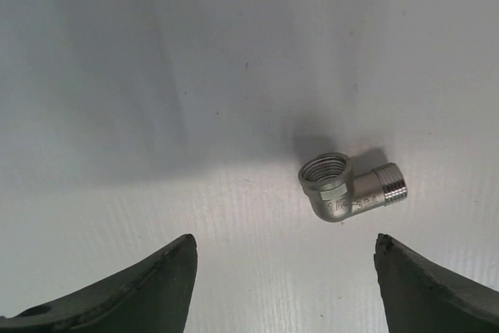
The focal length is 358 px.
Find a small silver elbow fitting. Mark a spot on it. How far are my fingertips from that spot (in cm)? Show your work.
Where the fingertips would meet: at (285, 242), depth ≈ 14.9 cm
Small silver elbow fitting: at (346, 188), depth ≈ 16.6 cm
Ahead = object depth - fingertip depth = 16.6 - 14.9 = 1.7 cm
Right of the fingertips ≈ 2.8 cm
Down from the fingertips ≈ -2.4 cm
Distance = √(ahead² + right² + down²) = √(1.7² + 2.8² + (-2.4)²) = 4.1 cm
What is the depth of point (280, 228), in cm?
19.4
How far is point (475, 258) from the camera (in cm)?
22.1
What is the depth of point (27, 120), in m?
0.155
